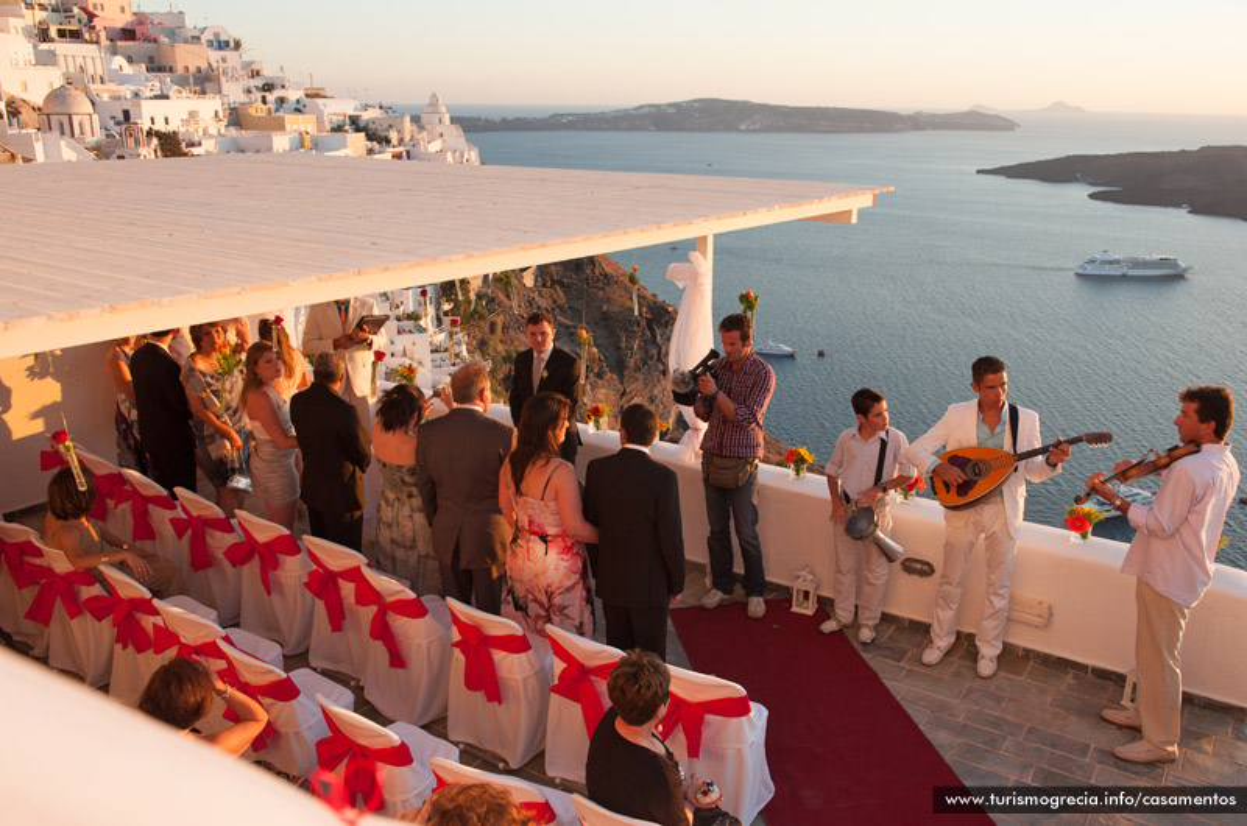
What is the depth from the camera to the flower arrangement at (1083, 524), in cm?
539.5
